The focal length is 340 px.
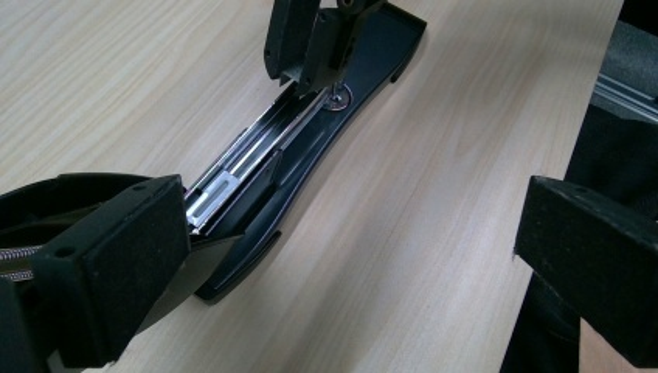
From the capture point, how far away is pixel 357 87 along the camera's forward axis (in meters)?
0.21

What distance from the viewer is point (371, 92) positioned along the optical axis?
213 millimetres

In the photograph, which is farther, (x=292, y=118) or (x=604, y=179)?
(x=604, y=179)

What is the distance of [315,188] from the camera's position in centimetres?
20.1

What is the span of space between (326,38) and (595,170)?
23.3cm

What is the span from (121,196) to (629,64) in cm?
133.2

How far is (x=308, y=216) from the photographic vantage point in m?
0.19

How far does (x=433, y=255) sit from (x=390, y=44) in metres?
0.14

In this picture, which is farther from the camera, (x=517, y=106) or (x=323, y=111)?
(x=517, y=106)

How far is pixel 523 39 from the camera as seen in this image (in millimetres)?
260

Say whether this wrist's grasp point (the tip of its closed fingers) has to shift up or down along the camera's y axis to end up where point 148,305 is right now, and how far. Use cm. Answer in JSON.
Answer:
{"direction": "down", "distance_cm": 1.9}

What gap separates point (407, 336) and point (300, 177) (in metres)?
0.10

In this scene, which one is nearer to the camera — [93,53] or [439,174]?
[439,174]

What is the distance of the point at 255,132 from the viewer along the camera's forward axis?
168 millimetres

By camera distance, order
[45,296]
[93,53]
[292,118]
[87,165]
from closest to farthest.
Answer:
[45,296] < [292,118] < [87,165] < [93,53]

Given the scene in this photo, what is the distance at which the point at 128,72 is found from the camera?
8.87 inches

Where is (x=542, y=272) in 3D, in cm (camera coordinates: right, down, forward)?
(5.4, 2.2, 8.4)

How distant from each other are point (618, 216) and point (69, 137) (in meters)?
0.26

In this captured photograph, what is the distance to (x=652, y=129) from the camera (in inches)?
9.76

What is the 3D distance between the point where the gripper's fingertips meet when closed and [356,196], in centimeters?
8.7

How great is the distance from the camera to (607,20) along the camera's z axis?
27.5 cm

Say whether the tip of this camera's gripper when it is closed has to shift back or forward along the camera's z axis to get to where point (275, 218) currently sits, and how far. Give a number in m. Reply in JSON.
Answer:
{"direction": "forward", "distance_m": 0.062}

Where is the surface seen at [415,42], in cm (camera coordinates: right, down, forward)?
(5.9, -9.9, 23.1)

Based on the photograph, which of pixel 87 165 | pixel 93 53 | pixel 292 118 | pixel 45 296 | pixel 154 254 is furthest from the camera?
pixel 93 53

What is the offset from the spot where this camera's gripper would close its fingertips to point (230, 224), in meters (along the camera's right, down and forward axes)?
(-0.054, 0.010, 0.039)

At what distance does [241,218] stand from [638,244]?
138 millimetres

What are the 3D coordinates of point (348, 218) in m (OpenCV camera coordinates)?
(0.011, 0.018, 0.195)
